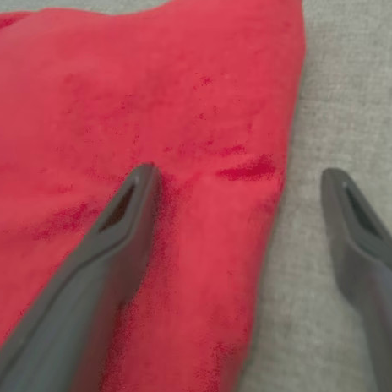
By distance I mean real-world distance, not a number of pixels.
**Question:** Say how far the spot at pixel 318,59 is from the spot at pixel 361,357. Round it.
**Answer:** 10 cm

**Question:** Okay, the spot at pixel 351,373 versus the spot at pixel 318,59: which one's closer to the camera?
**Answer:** the spot at pixel 351,373

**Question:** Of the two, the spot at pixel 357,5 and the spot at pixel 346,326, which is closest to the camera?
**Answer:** the spot at pixel 346,326

